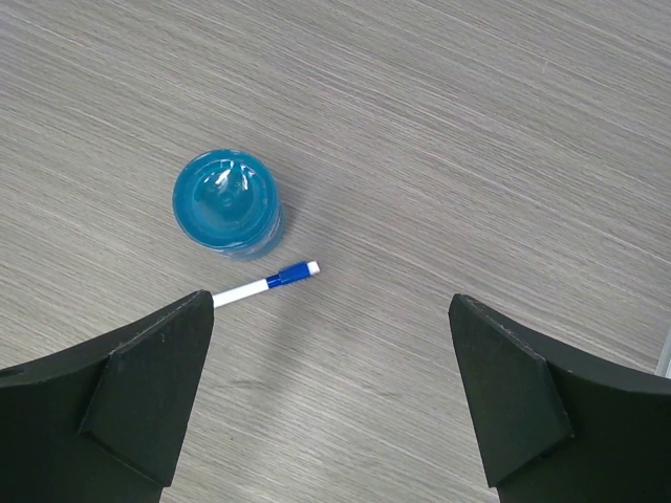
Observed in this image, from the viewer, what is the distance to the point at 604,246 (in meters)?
0.34

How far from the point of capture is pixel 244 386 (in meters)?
0.30

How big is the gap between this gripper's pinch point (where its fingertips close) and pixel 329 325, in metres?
0.17

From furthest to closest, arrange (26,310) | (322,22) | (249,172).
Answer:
1. (322,22)
2. (26,310)
3. (249,172)

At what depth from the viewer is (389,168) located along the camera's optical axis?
337 millimetres

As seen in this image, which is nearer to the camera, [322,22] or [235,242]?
[235,242]

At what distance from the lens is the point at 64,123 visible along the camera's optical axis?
327 mm

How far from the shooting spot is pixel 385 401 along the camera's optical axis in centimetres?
30.9

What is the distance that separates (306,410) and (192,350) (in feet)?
0.66

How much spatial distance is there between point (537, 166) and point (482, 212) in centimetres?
6.4

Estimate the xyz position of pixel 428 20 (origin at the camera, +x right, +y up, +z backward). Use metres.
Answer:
(0.080, 0.203, -0.358)

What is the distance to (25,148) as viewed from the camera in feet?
1.06

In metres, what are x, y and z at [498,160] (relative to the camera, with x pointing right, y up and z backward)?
(0.135, 0.076, -0.343)

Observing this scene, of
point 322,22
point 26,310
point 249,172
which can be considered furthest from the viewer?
point 322,22

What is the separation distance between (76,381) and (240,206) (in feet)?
0.60

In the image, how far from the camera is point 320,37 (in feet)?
1.15

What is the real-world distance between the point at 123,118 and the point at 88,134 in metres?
0.03

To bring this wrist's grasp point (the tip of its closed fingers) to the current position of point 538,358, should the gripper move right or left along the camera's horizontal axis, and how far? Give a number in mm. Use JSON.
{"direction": "right", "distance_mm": 45}

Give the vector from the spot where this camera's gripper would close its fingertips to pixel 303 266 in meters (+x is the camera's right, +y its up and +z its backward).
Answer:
(-0.022, 0.006, -0.159)

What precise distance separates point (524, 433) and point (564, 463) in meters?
0.02

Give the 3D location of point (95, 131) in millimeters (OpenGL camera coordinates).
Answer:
(-194, 96, -327)

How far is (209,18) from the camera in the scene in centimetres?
34.7

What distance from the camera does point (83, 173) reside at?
322mm

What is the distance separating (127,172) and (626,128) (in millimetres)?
422

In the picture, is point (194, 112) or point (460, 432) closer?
point (460, 432)

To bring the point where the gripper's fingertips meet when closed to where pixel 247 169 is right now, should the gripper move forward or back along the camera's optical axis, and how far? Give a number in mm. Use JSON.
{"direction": "forward", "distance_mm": 103}
